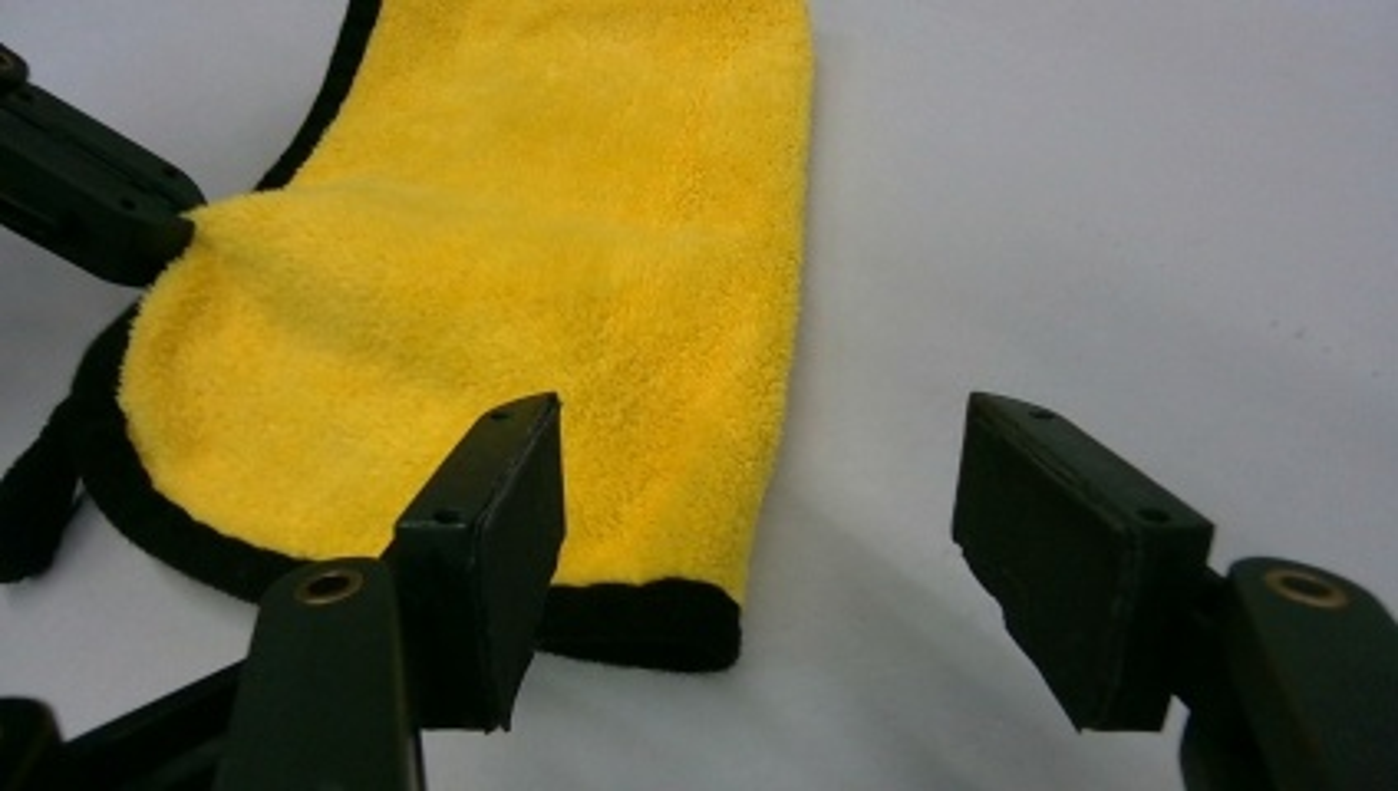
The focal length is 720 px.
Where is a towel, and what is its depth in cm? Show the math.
Location: (512, 235)
Opposite edges: (180, 258), (794, 344)
Size in pixels = sqrt((794 - 180)^2 + (344 - 258)^2) = 620 px
Physical size: about 14.4 cm
Distance = focal length * physical size / size in pixels = 720 * 14.4 / 620 = 16.7 cm
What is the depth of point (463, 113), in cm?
21.0
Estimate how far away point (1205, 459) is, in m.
0.14
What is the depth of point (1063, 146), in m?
0.20
